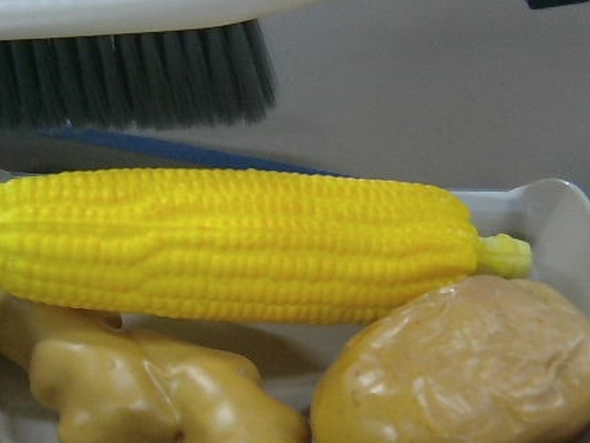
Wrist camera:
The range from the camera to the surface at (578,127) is 12.8 inches.
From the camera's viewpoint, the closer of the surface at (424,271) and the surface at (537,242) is the surface at (424,271).
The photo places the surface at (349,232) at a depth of 7.6 inches.
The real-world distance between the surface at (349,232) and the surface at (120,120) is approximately 4.3 inches.
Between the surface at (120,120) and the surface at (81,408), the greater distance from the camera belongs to the surface at (120,120).
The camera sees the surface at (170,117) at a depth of 9.9 inches.
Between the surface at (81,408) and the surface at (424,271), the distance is 4.2 inches.
